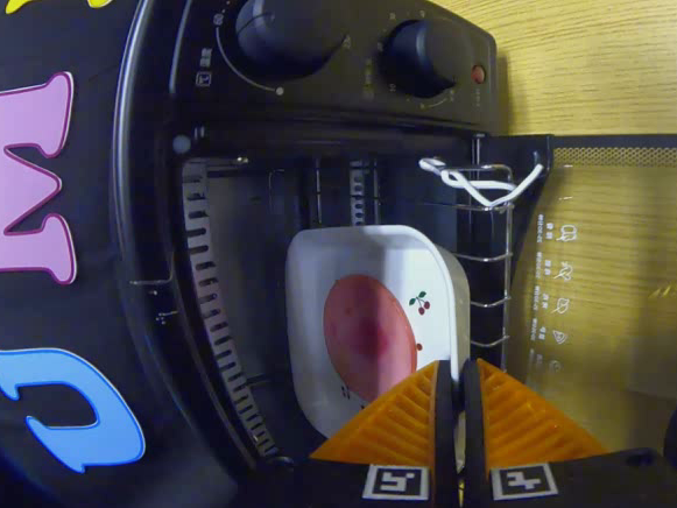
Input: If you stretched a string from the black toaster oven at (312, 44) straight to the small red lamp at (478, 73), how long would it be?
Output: 9.6cm
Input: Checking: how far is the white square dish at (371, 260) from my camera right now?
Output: 20.0cm
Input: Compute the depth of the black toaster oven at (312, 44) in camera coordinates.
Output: 10.0cm
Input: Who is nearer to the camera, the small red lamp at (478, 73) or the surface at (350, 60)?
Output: the surface at (350, 60)
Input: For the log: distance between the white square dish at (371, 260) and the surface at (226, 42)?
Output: 13.9cm
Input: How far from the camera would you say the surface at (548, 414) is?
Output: 9.5cm
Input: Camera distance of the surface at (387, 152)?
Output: 14.5cm
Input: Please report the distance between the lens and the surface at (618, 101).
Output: 13.7cm
